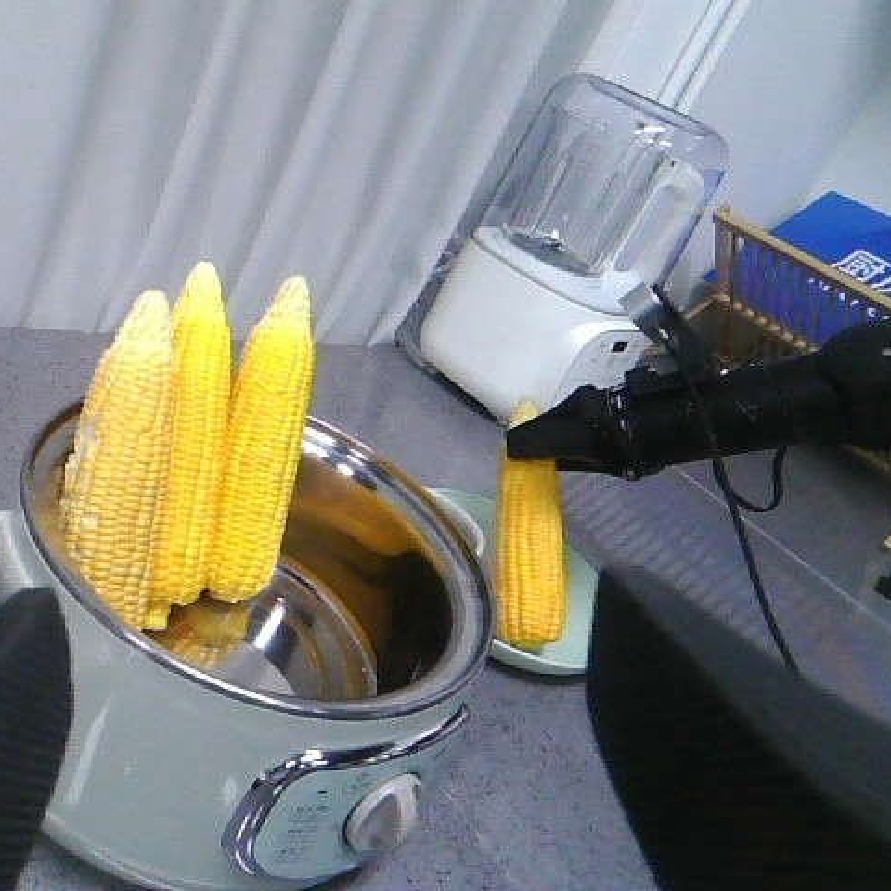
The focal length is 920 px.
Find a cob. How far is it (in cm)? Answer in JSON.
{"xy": [529, 555], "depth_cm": 65.8}
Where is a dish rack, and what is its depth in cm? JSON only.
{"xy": [778, 305], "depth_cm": 131.8}
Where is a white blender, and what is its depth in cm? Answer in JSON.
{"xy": [613, 175], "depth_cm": 98.2}
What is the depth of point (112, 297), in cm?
83.8
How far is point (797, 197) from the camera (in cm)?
148.4
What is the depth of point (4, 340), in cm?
77.3
